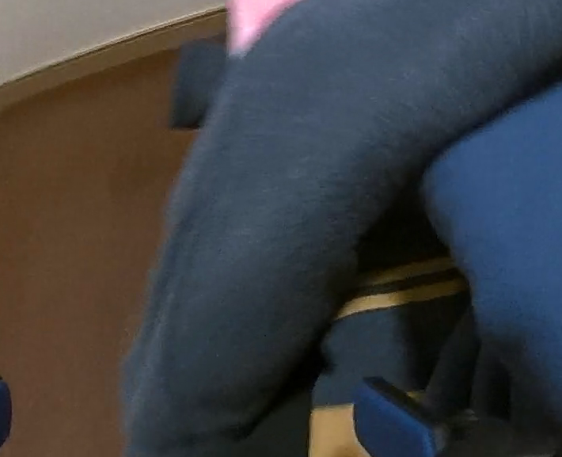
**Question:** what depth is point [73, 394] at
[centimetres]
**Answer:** approximately 117 cm

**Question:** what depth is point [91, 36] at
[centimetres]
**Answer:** approximately 165 cm

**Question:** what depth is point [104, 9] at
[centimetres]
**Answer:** approximately 158 cm

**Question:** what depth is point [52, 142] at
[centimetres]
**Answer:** approximately 169 cm

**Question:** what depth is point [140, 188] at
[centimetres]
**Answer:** approximately 146 cm

